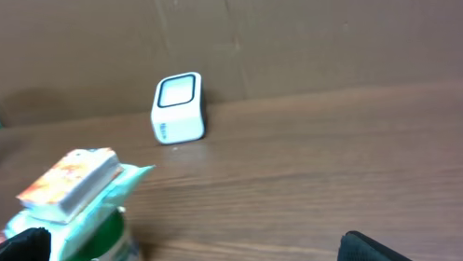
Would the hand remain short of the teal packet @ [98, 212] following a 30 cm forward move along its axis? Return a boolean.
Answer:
False
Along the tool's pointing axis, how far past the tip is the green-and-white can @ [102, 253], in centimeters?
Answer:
Roughly 12.5 cm.
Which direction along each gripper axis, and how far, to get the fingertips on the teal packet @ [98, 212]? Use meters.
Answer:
0.084 m to the left, 0.096 m down, 0.134 m forward.
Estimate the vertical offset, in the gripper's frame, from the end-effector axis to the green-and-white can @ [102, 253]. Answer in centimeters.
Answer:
13.4 cm down.
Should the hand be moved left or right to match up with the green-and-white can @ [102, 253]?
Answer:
Left.
